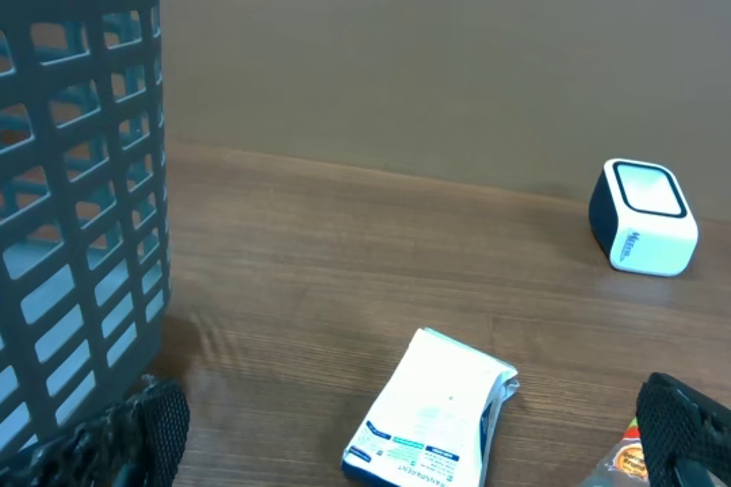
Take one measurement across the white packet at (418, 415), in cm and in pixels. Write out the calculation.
Actual span ≈ 7.2 cm
Edge pixels: (377, 397), (488, 447)
Span in the image = √((488 - 377)² + (447 - 397)²) = 122 px
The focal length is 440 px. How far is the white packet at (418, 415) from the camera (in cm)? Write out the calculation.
Distance = focal length × actual span / span in the image = 440 × 7.2 / 122 = 26.0 cm
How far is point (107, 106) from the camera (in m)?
0.188
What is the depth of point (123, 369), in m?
0.257
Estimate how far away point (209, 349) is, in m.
0.317
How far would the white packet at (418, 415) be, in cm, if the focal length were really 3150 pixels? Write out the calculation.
Distance = focal length × actual span / span in the image = 3150 × 7.2 / 122 = 185.9 cm
